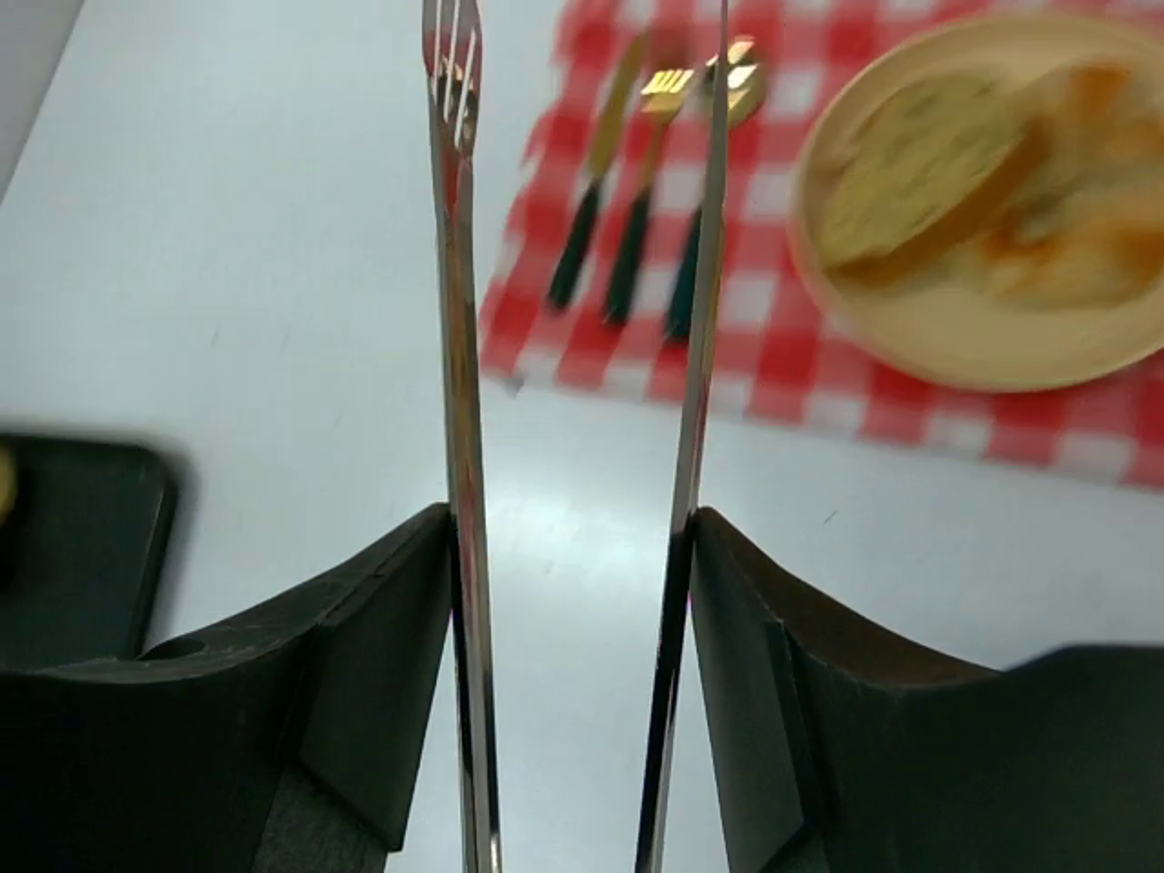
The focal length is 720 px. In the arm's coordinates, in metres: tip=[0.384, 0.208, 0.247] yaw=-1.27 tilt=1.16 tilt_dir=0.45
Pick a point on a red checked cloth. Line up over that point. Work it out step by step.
Red checked cloth: pixel (790, 368)
Spot straight below the gripper: (738, 581)
Gap right in the image ≈ 0.033 m
Gap up in the image ≈ 0.105 m
Image right, in the arm's axes = (cos(yaw), sin(yaw)) = (cos(-1.27), sin(-1.27)) = (0.296, -0.955)
Image up, in the arm's axes = (-sin(yaw), cos(yaw)) = (0.955, 0.296)
Move = gap right × image right + gap up × image up = 0.033 × (0.296, -0.955) + 0.105 × (0.955, 0.296) = (0.110, 0.000) m
Goal = tip + move = (0.384, 0.208) + (0.110, 0.000) = (0.494, 0.208) m
Distance to move = √(0.110² + 0.000²) = 0.110 m
Lined up to begin with (within 0.02 m)? 0.110 ≥ 0.02, so no
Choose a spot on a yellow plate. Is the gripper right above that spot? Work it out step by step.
Yellow plate: pixel (955, 337)
Spot straight below the gripper: (738, 581)
Gap right in the image ≈ 0.109 m
Gap up in the image ≈ 0.110 m
Image right, in the arm's axes = (cos(yaw), sin(yaw)) = (cos(-1.27), sin(-1.27)) = (0.296, -0.955)
Image up, in the arm's axes = (-sin(yaw), cos(yaw)) = (0.955, 0.296)
Move = gap right × image right + gap up × image up = 0.109 × (0.296, -0.955) + 0.110 × (0.955, 0.296) = (0.137, -0.072) m
Goal = tip + move = (0.384, 0.208) + (0.137, -0.072) = (0.521, 0.136) m
Distance to move = √(0.137² + (-0.072)²) = 0.155 m
Lined up (within 0.02 m)? 0.155 ≥ 0.02, so no
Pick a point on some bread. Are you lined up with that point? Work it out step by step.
Bread: pixel (948, 150)
Spot straight below the gripper: (738, 581)
Gap right in the image ≈ 0.114 m
Gap up in the image ≈ 0.197 m
Image right, in the arm's axes = (cos(yaw), sin(yaw)) = (cos(-1.27), sin(-1.27)) = (0.296, -0.955)
Image up, in the arm's axes = (-sin(yaw), cos(yaw)) = (0.955, 0.296)
Move = gap right × image right + gap up × image up = 0.114 × (0.296, -0.955) + 0.197 × (0.955, 0.296) = (0.222, -0.051) m
Goal = tip + move = (0.384, 0.208) + (0.222, -0.051) = (0.606, 0.157) m
Distance to move = √(0.222² + (-0.051)²) = 0.228 m
Lined up (within 0.02 m)? 0.228 ≥ 0.02, so no
